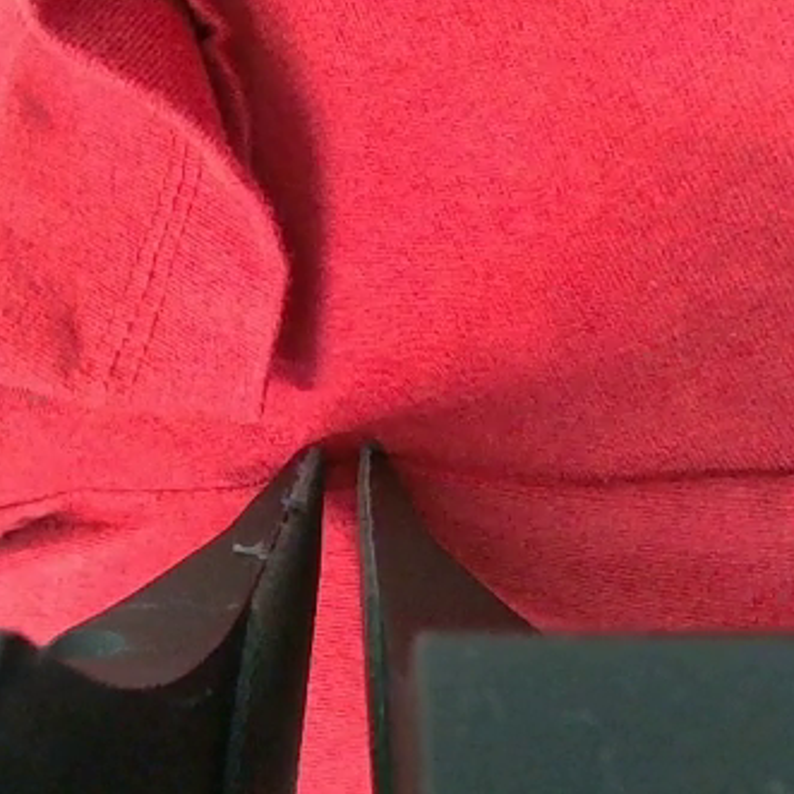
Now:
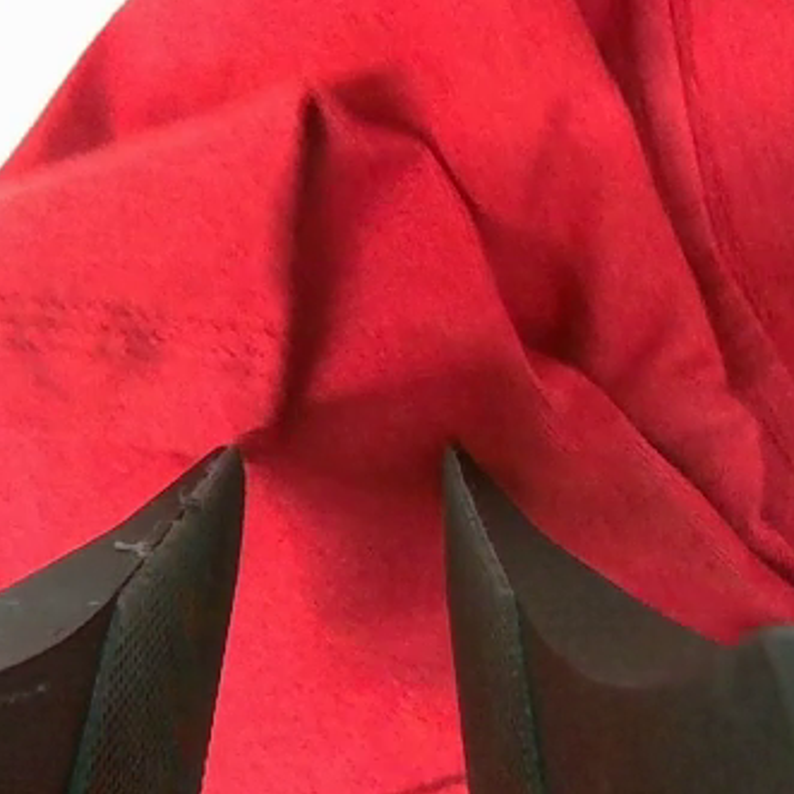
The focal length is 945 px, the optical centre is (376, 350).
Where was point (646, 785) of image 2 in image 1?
on the gripper
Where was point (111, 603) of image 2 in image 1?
on the gripper
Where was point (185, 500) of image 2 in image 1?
on the gripper
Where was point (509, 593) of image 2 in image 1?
on the gripper
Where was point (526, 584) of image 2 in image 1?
on the gripper
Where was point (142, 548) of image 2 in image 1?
on the gripper
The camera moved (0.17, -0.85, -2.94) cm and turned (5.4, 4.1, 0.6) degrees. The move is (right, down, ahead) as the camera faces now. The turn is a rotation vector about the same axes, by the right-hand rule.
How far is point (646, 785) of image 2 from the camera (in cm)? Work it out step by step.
Match in image 1: it moves with the camera, so can't triangulate
Depth ≈ 4.8 cm
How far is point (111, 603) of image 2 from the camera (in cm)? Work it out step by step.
Match in image 1: it moves with the camera, so can't triangulate
Depth ≈ 8.6 cm
